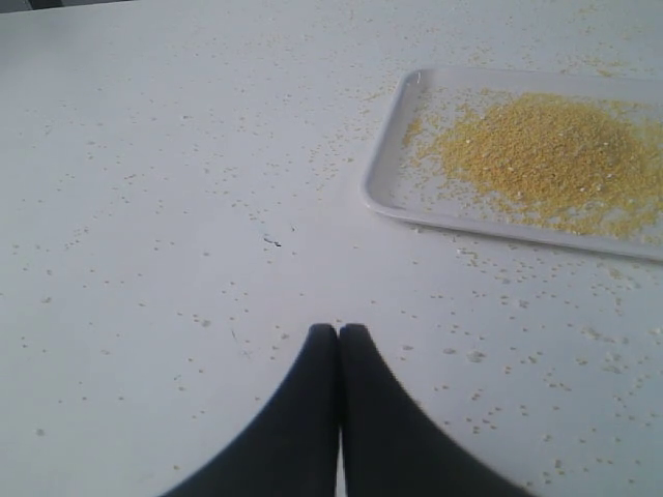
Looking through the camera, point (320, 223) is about 34 cm away.
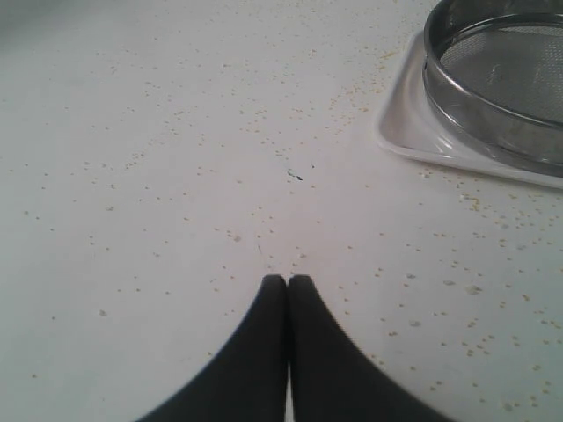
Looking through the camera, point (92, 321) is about 26 cm away.
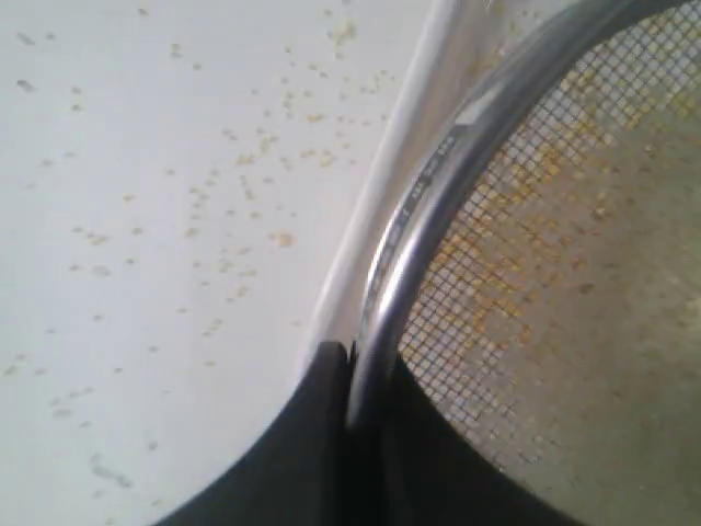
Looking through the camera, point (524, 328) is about 19 cm away.
